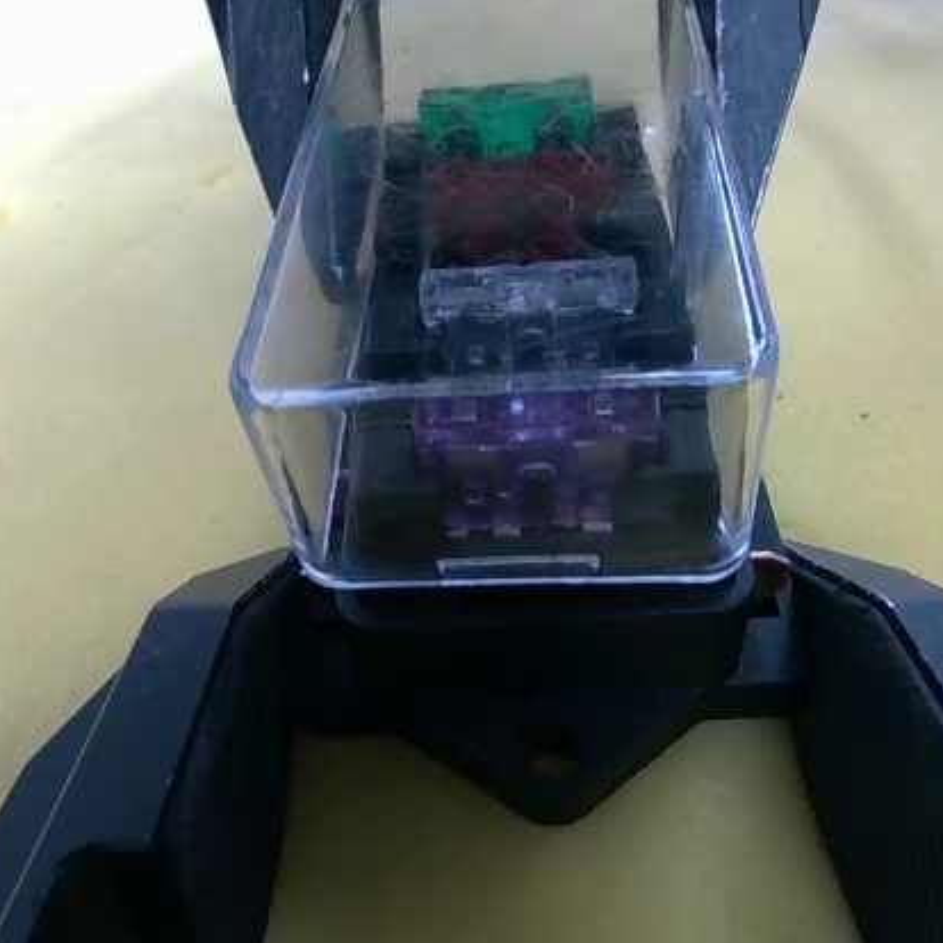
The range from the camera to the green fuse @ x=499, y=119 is 10 cm.
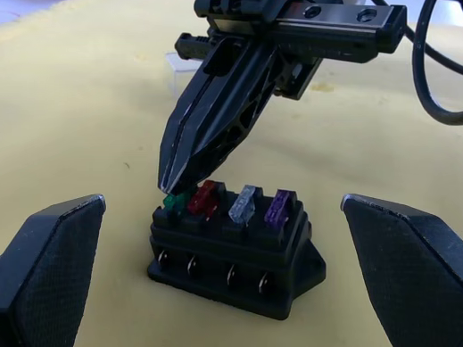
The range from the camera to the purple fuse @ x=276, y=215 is 14 cm.
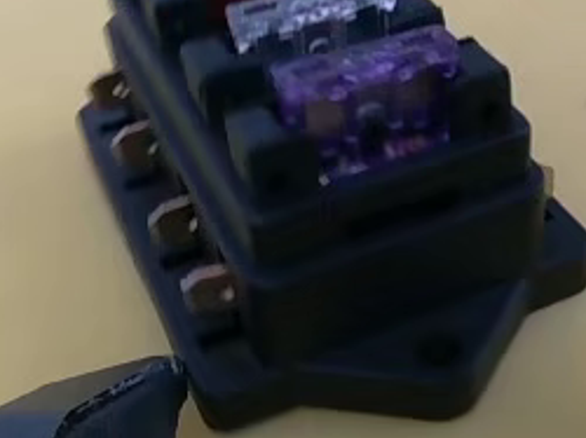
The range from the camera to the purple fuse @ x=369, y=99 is 10 cm.
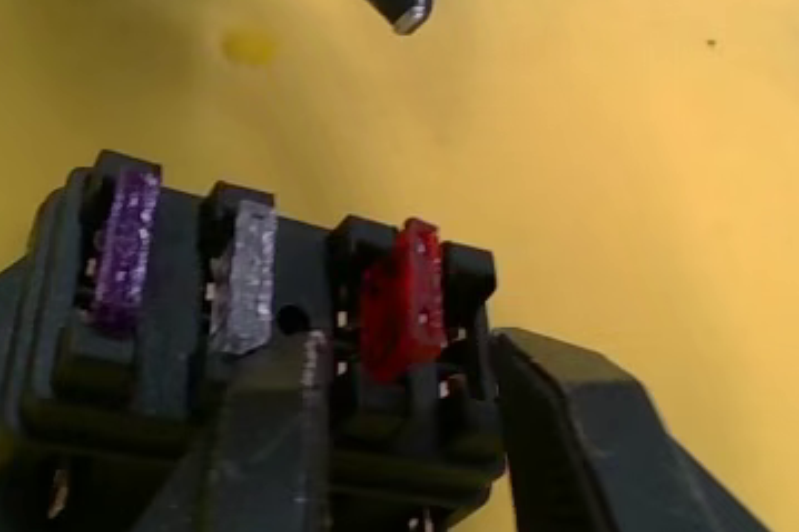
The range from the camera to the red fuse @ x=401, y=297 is 11 cm.
